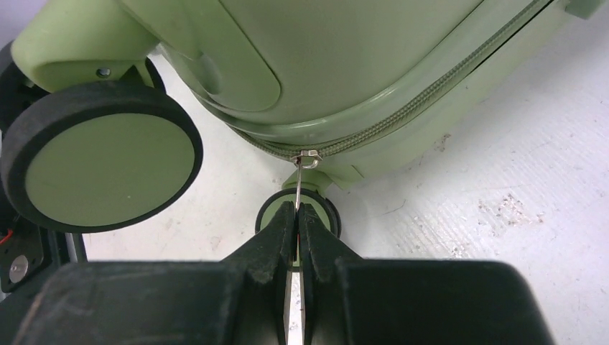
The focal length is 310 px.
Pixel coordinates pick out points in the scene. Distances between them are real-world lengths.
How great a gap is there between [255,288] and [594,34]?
0.297 m

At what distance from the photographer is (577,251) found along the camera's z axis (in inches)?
7.37

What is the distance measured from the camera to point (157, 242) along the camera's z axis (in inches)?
11.94

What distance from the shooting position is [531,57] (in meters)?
0.228

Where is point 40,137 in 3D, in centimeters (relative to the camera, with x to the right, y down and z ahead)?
(-8.7, -1.1, 10.2)

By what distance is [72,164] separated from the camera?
0.379ft

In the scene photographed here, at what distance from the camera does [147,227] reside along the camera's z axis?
313mm

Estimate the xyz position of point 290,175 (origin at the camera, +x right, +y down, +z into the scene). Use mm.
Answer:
(-10, 3, 272)

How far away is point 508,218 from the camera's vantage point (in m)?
0.205

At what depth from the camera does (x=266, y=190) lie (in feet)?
0.909

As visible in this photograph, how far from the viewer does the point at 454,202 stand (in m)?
0.220

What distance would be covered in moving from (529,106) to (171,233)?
317mm

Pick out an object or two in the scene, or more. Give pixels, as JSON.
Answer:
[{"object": "slider", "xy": [308, 159]}]

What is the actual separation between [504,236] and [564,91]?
0.111 m

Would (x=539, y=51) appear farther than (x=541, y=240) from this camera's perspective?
Yes

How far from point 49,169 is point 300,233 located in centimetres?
9.4

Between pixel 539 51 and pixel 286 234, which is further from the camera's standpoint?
pixel 539 51

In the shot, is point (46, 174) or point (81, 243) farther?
point (81, 243)
